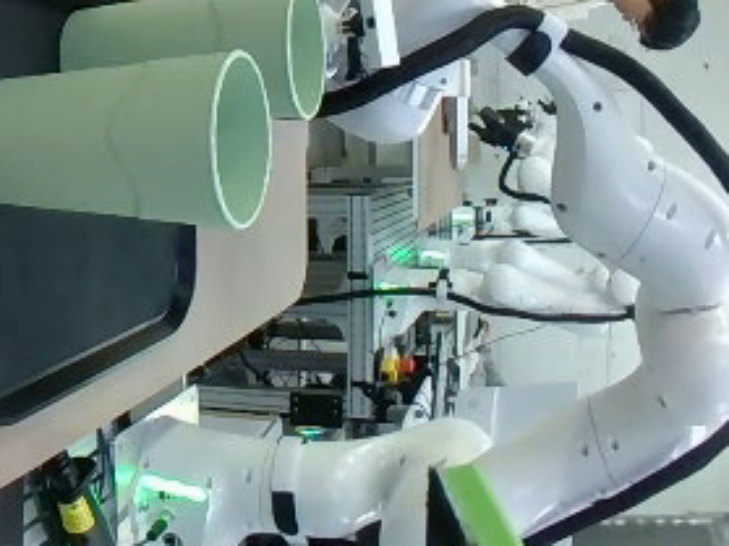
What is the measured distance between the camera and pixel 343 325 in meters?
2.192

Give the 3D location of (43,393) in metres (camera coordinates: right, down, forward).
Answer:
(-0.198, 0.079, 0.568)

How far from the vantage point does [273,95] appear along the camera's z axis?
21.61 inches

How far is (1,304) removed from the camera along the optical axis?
1.726 feet

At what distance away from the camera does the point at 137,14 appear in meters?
0.549

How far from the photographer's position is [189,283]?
81.5cm

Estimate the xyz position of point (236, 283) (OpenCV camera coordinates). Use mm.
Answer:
(-133, 12, 992)

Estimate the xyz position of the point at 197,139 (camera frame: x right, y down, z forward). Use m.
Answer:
(-0.074, -0.059, 0.415)

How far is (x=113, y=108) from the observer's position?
42.7 centimetres

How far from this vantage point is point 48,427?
0.608m

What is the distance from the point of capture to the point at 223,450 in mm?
1004

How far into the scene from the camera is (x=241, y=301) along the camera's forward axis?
1011 mm

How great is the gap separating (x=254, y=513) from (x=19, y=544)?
280mm
